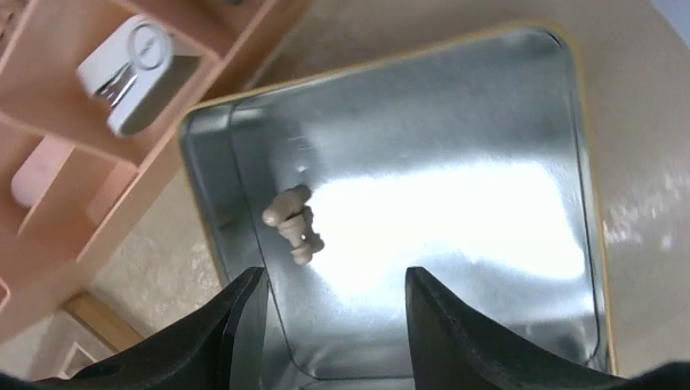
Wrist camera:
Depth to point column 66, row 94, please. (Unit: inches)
Point column 66, row 94 sits about 10.2 inches away.
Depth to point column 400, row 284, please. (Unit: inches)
Point column 400, row 284 sits about 11.2 inches away.
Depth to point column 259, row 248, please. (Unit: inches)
Point column 259, row 248 sits about 12.0 inches away.
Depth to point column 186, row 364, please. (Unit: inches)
Point column 186, row 364 sits about 2.9 inches away.
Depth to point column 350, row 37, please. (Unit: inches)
Point column 350, row 37 sits about 10.3 inches away.
